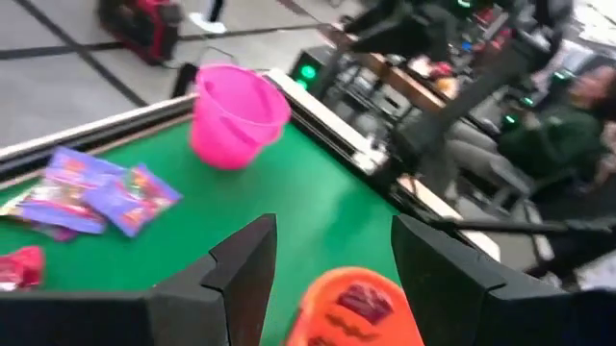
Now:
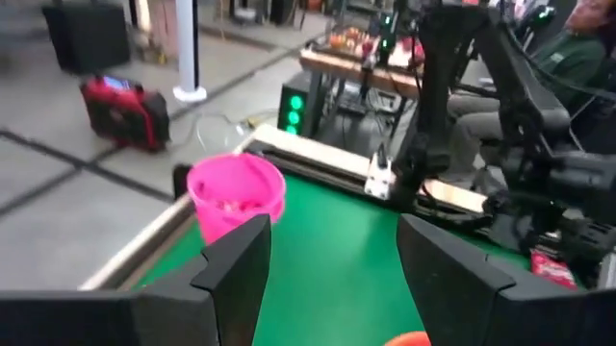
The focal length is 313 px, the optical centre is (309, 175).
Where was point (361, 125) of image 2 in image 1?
[360, 118]
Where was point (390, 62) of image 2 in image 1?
[410, 67]
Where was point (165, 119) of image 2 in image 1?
[174, 35]
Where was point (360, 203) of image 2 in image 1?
[342, 167]
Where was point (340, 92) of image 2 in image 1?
[351, 81]
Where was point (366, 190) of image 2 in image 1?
[352, 160]
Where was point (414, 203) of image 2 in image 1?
[392, 188]
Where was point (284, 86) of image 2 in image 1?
[303, 51]
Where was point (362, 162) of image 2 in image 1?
[356, 136]
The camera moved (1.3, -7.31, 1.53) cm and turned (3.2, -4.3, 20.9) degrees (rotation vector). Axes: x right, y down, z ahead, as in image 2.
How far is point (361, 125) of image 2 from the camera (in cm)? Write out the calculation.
Same point in image 1: (360, 118)
Lens distortion: small
With the camera's turn undone = (360, 118) rotated by (-3.2, 4.3, -20.9) degrees = (363, 116)
Parallax in y = 116 - 125 = -9 px, too small to triangulate
Estimated depth ~ 273.7 cm
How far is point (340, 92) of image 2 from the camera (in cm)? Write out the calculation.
Same point in image 1: (351, 81)
Lens distortion: small
With the camera's turn undone = (351, 81) rotated by (-3.2, 4.3, -20.9) degrees = (341, 86)
Parallax in y = 86 - 92 = -6 px, too small to triangulate
Estimated depth ~ 268.6 cm
